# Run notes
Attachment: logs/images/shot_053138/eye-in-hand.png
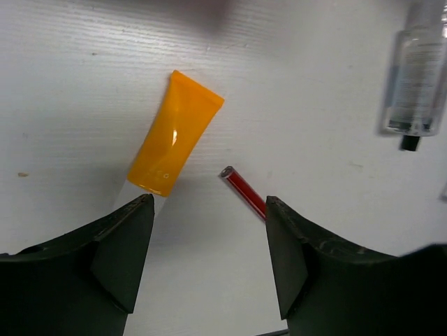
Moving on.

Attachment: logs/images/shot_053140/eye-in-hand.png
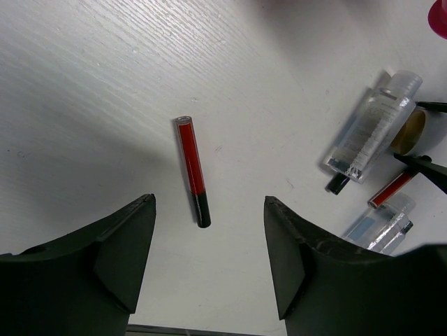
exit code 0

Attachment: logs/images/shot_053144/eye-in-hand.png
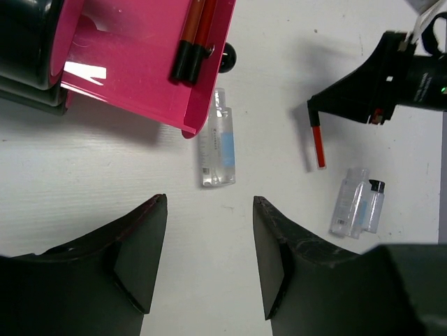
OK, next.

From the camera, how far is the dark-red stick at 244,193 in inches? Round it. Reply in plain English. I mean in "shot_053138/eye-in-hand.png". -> Roughly 10in.
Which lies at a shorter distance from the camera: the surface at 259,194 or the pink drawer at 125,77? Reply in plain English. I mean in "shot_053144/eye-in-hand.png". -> It looks like the pink drawer at 125,77 is nearer.
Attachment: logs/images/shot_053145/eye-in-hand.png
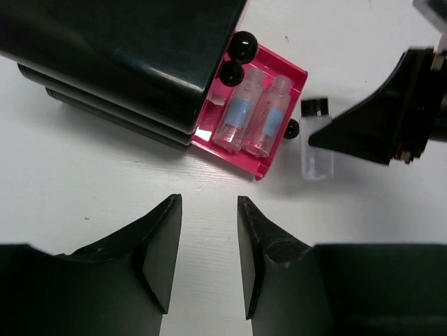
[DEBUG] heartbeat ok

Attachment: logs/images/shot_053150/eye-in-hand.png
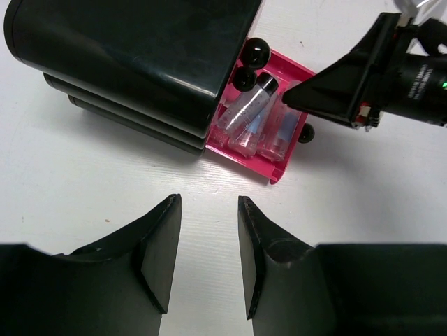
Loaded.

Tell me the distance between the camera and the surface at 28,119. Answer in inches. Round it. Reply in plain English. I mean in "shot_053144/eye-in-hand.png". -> It's roughly 11in from the lens.
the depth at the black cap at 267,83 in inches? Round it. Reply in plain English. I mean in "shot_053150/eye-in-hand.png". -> About 14in.
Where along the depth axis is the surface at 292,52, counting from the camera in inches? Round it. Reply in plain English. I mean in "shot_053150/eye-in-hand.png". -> It's 17in away.
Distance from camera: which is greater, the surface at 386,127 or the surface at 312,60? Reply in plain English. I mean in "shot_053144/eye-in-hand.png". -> The farther one is the surface at 386,127.
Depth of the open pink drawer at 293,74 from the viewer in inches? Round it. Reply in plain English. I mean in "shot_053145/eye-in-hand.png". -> That's 16in.
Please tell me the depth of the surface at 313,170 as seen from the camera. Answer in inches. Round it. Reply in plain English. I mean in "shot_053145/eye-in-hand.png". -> Around 12in.
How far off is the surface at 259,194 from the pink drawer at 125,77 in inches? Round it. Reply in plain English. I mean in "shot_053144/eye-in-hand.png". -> I get 9in.
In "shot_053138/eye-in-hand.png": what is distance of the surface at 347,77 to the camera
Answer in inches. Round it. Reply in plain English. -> It's roughly 10in from the lens.
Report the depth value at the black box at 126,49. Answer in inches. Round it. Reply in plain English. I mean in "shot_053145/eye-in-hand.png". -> Roughly 9in.
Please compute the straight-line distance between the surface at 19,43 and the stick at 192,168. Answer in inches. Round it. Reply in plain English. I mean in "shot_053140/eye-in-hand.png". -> 5in or so.
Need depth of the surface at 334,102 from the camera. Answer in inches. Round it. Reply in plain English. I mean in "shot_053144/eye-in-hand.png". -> 14in from the camera.
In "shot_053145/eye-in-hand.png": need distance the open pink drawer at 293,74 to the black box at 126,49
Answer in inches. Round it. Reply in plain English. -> It comes to 10in.
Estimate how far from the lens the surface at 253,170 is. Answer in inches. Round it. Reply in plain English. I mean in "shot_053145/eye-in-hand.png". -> Roughly 16in from the viewpoint.
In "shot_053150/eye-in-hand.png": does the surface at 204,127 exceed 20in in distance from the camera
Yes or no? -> no
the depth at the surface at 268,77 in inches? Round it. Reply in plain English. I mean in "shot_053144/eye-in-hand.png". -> The depth is 16in.
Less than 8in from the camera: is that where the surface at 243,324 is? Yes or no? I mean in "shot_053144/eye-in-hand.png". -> no
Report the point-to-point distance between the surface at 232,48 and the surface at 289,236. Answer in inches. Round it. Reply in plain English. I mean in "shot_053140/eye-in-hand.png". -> They're about 6in apart.
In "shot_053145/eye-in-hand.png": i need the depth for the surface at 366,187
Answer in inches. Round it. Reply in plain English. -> Roughly 17in.
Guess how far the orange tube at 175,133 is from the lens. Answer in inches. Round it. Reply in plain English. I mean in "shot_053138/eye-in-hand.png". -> 8in from the camera.
